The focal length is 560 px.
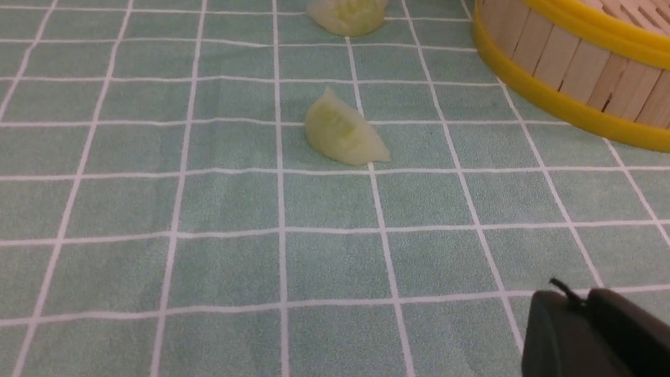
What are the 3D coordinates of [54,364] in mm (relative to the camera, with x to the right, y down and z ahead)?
(-102, 64, 209)

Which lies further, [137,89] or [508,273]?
[137,89]

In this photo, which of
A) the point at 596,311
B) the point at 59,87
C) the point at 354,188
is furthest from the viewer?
the point at 59,87

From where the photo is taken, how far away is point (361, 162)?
0.985 ft

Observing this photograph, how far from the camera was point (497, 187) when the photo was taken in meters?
0.296

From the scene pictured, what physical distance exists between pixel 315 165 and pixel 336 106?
0.129 ft

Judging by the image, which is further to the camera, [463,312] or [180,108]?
[180,108]

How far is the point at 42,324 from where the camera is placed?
220 millimetres

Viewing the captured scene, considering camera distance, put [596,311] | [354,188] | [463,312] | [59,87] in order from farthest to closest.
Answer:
[59,87] → [354,188] → [463,312] → [596,311]

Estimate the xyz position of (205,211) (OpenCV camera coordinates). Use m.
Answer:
(-0.061, 0.011, 0.268)

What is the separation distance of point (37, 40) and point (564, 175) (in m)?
0.323

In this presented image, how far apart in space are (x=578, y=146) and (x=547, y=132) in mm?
20

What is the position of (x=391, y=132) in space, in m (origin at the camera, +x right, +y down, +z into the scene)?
(0.032, -0.032, 0.320)

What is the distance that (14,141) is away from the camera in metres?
0.291

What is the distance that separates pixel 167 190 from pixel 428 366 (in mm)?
147

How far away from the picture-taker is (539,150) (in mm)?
320

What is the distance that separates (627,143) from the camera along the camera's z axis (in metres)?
0.327

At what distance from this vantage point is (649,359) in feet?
0.291

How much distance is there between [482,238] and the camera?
269mm

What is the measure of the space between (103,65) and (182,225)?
0.139 meters

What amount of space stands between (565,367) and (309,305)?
0.156 m

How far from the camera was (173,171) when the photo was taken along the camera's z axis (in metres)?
0.284
